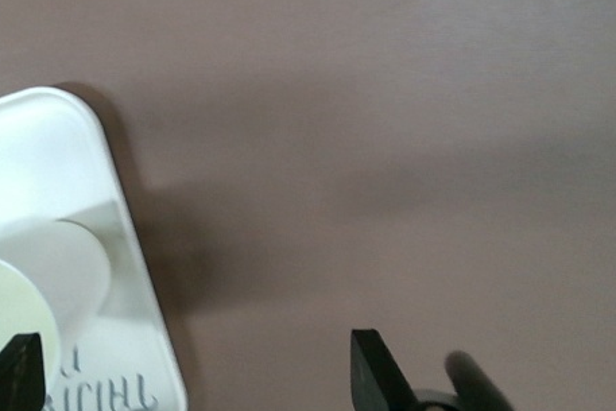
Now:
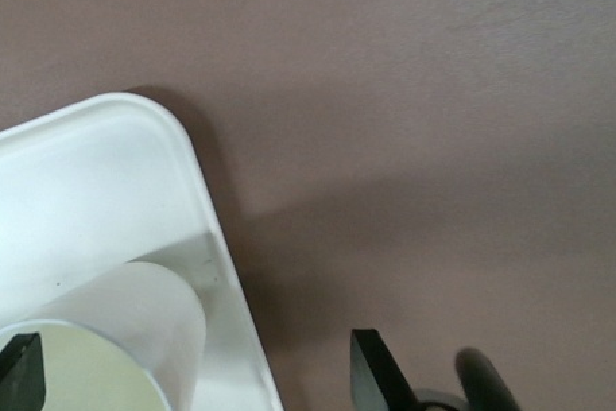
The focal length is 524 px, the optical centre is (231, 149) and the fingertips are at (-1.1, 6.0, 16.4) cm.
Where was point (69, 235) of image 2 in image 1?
[6, 198]
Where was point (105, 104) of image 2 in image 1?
[36, 95]
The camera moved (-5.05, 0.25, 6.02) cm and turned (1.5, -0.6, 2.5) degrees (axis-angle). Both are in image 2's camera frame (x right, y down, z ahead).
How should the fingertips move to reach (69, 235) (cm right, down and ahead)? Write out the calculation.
Match in image 1: (6, 198)
Lens distortion: small
Without the rotation = (6, 198) rotated by (-1.5, 0.6, -2.5) degrees = (14, 221)
Parallax in x = 14 − 69 = -55 px
Pixels from centre = 14 − 231 = -217 px
Depth = (focal length × move right − pixels from centre × move ahead) ÷ parallax = (524 × (-5.05) − (-217) × 6.02) ÷ (-55) = (-2646.2 − (-1306.34)) ÷ (-55) = -1339.86 ÷ (-55) = 24.4 cm
Right of the camera = (x − centre x) × depth ÷ focal length = (69 − 231) × 24.4 ÷ 524 = -7.5 cm
Down from the camera = (y − centre y) × depth ÷ focal length = (235 − 149) × 24.4 ÷ 524 = 4.0 cm
Offset = (right, down, depth) − fingertips = (-7.5, 4.0, 24.4) − (-1.1, 6.0, 16.4) = (-6.4, -2.0, 8.0) cm
If I closed now, would that point be between the fingertips? no
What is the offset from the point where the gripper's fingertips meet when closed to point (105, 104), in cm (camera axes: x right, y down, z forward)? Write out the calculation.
Match in image 1: (36, 95)
Lens distortion: small
Without the rotation = (36, 95) rotated by (-1.5, 0.6, -2.5) degrees = (41, 117)
Parallax in x = 41 − 105 = -64 px
Pixels from centre = 41 − 231 = -190 px
Depth = (focal length × move right − pixels from centre × move ahead) ÷ parallax = (524 × (-5.05) − (-190) × 6.02) ÷ (-64) = (-2646.2 − (-1143.8)) ÷ (-64) = -1502.4 ÷ (-64) = 23.5 cm
Right of the camera = (x − centre x) × depth ÷ focal length = (105 − 231) × 23.5 ÷ 524 = -5.7 cm
Down from the camera = (y − centre y) × depth ÷ focal length = (104 − 149) × 23.5 ÷ 524 = -2.0 cm
Offset = (right, down, depth) − fingertips = (-5.7, -2.0, 23.5) − (-1.1, 6.0, 16.4) = (-4.6, -8.0, 7.1) cm
If I closed now, would that point be between the fingertips? no
